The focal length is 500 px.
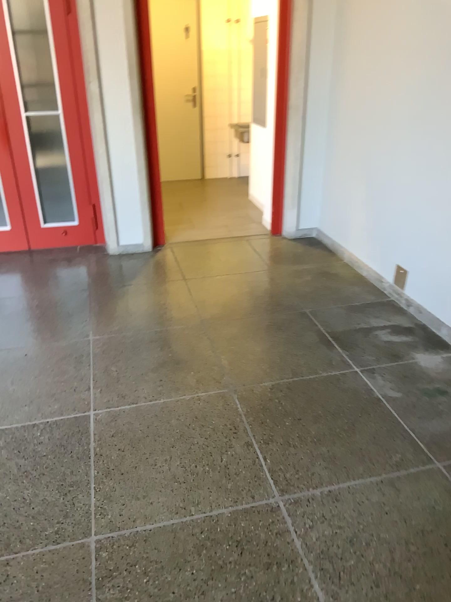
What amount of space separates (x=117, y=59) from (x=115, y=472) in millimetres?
2855

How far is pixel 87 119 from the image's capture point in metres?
3.75

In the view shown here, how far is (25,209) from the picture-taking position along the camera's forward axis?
407 cm

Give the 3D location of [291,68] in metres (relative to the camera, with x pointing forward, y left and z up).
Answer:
(3.95, -0.53, 1.79)

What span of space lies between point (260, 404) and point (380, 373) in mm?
669

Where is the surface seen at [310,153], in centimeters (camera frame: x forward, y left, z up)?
(425, -73, 120)

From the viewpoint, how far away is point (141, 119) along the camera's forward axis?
377cm

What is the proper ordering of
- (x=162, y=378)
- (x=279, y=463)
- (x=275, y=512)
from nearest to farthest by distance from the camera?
1. (x=275, y=512)
2. (x=279, y=463)
3. (x=162, y=378)

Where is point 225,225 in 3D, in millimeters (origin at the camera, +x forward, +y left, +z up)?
(4738, -9, 651)

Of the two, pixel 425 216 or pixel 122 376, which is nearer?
pixel 122 376

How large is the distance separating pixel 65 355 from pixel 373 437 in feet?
5.44

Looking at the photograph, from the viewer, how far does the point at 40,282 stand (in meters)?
3.66

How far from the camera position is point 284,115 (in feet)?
13.4

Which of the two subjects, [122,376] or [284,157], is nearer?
[122,376]

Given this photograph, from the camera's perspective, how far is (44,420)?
227 cm

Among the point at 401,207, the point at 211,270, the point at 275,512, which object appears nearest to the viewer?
the point at 275,512

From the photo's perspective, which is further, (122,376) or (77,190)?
(77,190)

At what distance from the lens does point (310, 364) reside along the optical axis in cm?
265

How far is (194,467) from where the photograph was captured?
2.01 m

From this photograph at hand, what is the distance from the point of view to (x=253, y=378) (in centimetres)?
255

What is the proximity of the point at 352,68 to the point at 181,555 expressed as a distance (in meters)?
3.28

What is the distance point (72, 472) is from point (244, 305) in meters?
1.61

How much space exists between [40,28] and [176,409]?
2996mm
